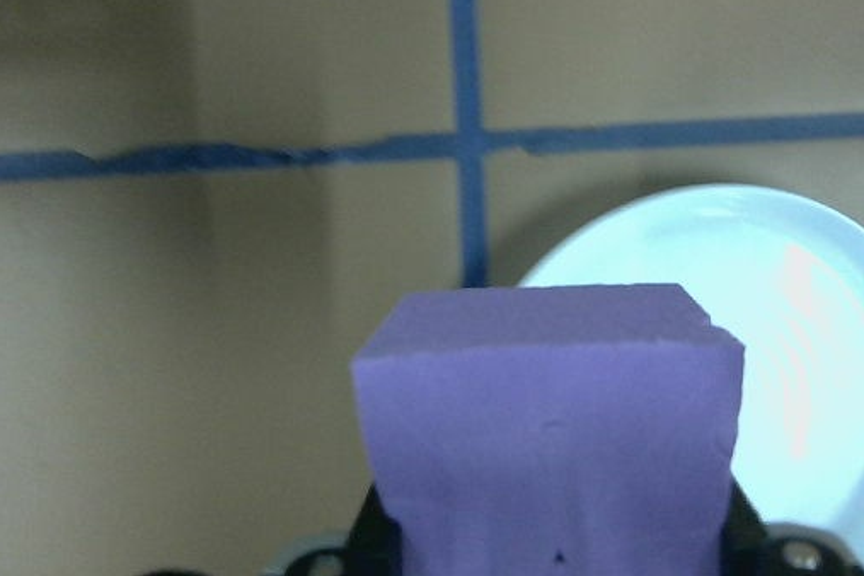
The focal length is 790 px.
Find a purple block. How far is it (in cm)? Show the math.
Pixel: (549, 428)
Endpoints: (367, 445), (733, 445)
Size in pixels = 733 - 367 = 366 px
Real size ≈ 5.7 cm
Distance = focal length × real size / size in pixels = 790 × 5.7 / 366 = 12.3 cm
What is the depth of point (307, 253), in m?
0.282
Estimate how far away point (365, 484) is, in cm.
29.5
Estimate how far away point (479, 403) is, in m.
0.121
